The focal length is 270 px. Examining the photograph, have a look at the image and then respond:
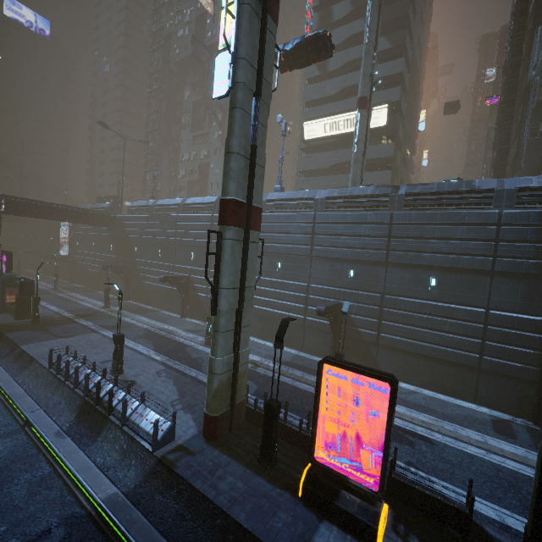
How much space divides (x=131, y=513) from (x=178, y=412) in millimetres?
4909

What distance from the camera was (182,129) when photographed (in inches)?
2115

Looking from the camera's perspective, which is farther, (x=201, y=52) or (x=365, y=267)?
(x=201, y=52)

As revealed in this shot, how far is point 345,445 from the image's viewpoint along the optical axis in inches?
475

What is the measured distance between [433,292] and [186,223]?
25.5 meters

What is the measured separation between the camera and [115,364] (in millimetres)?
16391

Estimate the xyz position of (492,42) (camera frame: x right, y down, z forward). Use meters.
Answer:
(45.10, -46.48, 55.19)

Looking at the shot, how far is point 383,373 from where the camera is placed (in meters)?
8.12

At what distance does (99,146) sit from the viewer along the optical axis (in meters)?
72.1

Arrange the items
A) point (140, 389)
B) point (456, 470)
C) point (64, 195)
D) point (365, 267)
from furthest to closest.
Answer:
1. point (64, 195)
2. point (365, 267)
3. point (140, 389)
4. point (456, 470)

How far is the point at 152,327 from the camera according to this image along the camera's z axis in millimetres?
26812

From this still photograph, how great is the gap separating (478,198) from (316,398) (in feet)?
54.8

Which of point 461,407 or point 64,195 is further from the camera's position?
point 64,195

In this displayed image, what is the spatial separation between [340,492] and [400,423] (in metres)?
7.33

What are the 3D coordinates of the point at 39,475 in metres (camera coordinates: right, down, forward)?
(-8.91, 7.87, 10.42)

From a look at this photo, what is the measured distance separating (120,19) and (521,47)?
273 ft

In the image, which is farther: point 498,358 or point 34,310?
point 34,310

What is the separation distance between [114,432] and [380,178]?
106 ft

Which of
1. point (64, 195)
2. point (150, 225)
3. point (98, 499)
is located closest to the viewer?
point (98, 499)

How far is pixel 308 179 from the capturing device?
117ft

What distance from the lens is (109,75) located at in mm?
69375

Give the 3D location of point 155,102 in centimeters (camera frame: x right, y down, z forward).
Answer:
(-2497, -3649, 5853)

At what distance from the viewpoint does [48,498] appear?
9.55 metres
